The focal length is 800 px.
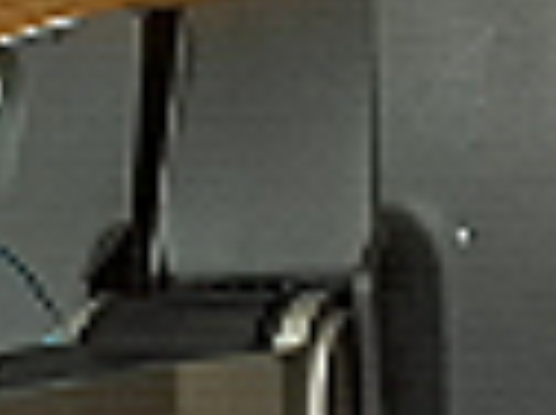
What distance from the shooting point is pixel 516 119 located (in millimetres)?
477

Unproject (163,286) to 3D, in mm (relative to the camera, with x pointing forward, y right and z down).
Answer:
(603, -87, 60)

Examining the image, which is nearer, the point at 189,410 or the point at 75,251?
the point at 189,410

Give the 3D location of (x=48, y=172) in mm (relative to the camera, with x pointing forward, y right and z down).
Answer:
(639, -188, -29)

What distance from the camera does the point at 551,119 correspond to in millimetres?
469

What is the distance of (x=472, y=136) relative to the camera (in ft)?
1.592

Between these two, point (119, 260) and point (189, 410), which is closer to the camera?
point (189, 410)

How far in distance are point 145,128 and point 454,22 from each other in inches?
9.68

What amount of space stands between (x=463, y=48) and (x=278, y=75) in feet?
0.515

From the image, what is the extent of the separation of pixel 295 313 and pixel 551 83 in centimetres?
19.9

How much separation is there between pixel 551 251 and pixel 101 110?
1.148 feet

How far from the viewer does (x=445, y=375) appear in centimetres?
46.4

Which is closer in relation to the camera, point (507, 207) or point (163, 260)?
point (507, 207)

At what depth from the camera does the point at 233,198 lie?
1.945 ft

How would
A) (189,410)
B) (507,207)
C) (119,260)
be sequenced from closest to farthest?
(189,410)
(507,207)
(119,260)

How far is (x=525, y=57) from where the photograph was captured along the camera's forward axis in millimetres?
479

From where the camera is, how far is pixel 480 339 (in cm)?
46.2

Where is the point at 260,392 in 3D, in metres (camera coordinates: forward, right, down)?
(0.387, -0.009, 0.088)

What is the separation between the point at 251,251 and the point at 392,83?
15.7cm

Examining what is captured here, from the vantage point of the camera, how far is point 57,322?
59.4cm

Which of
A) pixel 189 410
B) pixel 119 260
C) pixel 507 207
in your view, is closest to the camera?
pixel 189 410

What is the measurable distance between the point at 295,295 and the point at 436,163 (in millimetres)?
121

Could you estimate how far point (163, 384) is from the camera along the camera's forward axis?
1.108 feet
